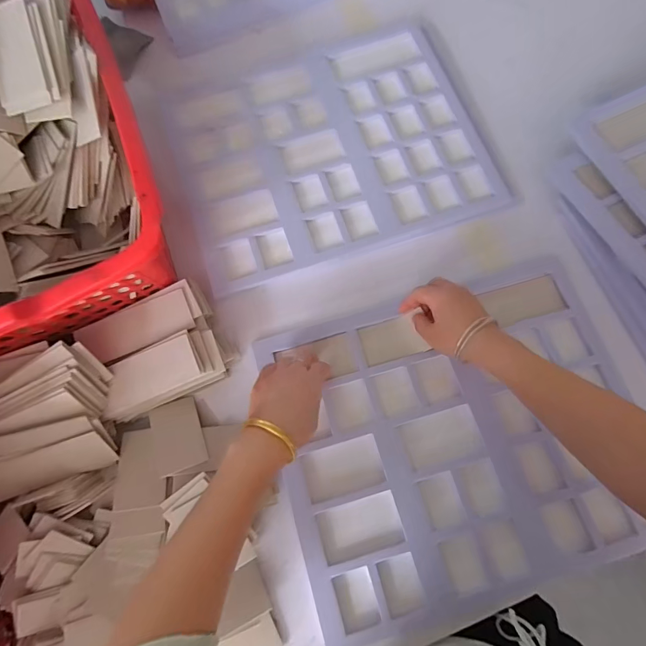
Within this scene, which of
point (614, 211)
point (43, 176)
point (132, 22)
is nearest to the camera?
point (43, 176)

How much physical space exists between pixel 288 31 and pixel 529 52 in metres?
0.385

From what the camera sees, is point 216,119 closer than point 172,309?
No

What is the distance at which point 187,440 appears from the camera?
47.3 cm

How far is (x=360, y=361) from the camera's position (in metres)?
0.514

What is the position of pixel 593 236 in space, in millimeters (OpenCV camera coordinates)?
(353, -113, 530)

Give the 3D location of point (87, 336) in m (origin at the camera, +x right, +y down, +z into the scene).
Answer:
(-0.281, 0.016, 0.484)

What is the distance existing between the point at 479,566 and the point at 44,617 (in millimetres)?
447

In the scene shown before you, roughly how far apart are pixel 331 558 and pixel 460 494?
6.34 inches

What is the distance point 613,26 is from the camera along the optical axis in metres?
0.626

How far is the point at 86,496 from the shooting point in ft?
1.430

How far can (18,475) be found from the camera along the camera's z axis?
0.443 meters

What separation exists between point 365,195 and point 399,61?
0.239 meters

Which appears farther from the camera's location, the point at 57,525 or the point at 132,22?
the point at 132,22

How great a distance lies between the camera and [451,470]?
1.541ft

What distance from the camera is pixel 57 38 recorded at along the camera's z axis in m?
0.429

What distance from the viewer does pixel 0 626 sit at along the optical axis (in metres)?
0.415

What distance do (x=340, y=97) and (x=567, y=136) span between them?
0.326 m

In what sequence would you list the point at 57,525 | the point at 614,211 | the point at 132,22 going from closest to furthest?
the point at 57,525 → the point at 614,211 → the point at 132,22

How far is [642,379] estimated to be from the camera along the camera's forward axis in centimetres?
51.0

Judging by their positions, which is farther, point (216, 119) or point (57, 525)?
point (216, 119)

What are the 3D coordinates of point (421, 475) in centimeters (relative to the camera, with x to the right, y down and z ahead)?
(11.4, 17.7, 47.1)
